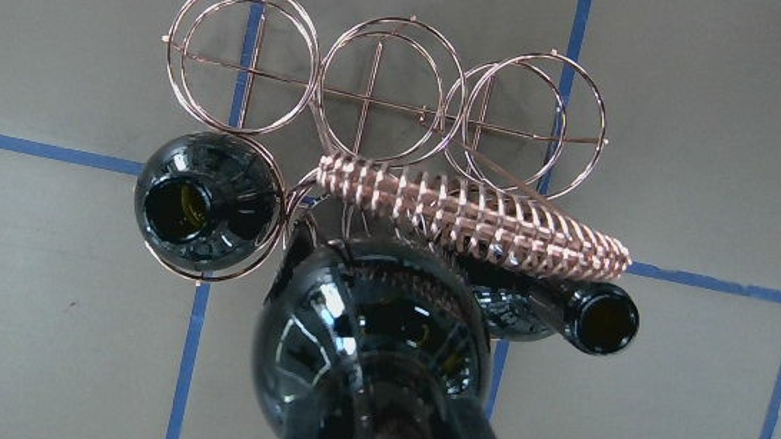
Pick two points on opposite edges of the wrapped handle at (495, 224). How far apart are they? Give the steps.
True span ≈ 9.5 cm
Endpoints: (316, 169), (629, 265)
Span in the image = √((629 - 316)² + (265 - 169)²) = 327 px
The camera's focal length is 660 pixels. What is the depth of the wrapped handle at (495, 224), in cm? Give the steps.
Depth = focal length · true span / span in the image = 660 · 9.5 / 327 = 19.2 cm
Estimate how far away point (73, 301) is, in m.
0.49
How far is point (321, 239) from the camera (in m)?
0.22
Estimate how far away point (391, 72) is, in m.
0.49
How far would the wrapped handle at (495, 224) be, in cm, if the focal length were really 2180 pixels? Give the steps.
Depth = focal length · true span / span in the image = 2180 · 9.5 / 327 = 63.3 cm
